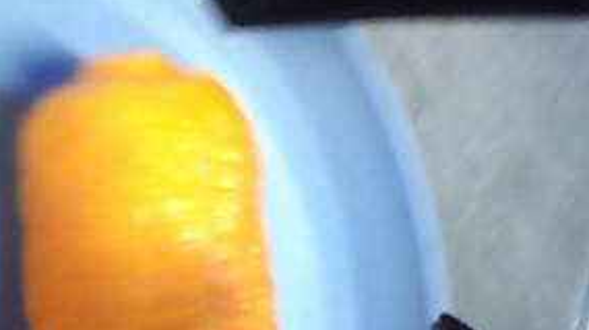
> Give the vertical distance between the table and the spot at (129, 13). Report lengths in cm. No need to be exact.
About 10 cm
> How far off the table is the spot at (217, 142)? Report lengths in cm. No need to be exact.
About 11 cm
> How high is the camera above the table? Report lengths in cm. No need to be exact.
About 28 cm
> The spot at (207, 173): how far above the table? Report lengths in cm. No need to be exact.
About 11 cm
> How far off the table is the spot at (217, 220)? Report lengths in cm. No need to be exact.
About 11 cm
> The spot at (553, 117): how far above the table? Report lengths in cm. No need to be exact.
About 0 cm
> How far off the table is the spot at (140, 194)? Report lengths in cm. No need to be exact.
About 11 cm
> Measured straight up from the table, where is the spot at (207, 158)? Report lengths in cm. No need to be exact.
About 11 cm
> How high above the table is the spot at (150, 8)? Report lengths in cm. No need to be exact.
About 10 cm
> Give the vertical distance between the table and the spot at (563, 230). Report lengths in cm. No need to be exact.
About 0 cm
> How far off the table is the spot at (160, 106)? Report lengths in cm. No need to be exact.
About 11 cm
